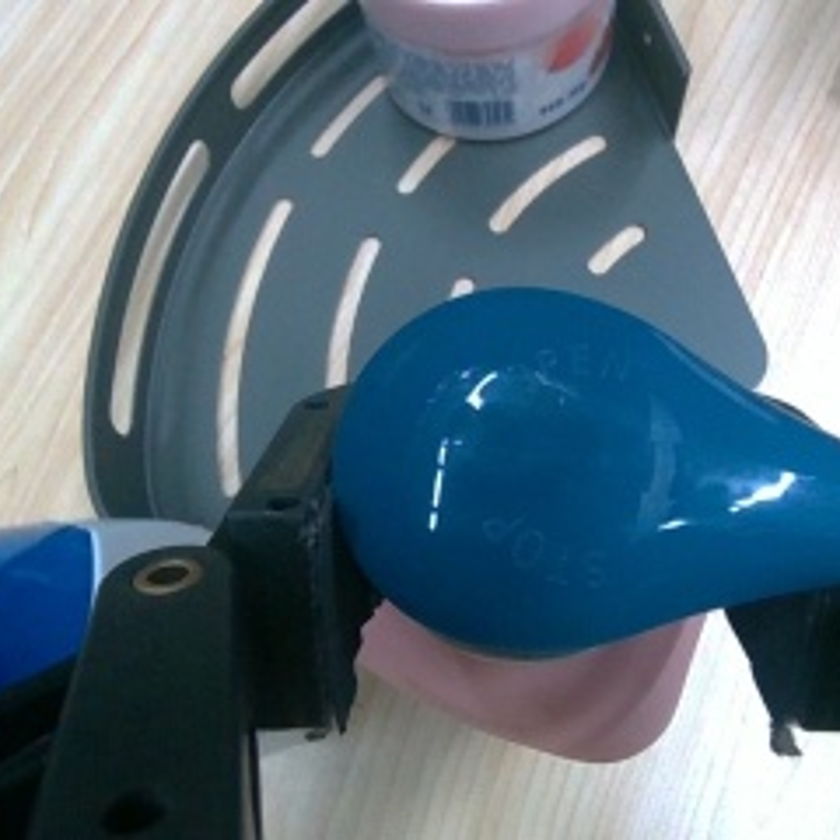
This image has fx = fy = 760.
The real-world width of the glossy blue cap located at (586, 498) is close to 3.5cm.
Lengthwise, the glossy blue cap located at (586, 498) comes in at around 4.9cm.
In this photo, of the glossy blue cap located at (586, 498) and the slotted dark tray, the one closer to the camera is the glossy blue cap.
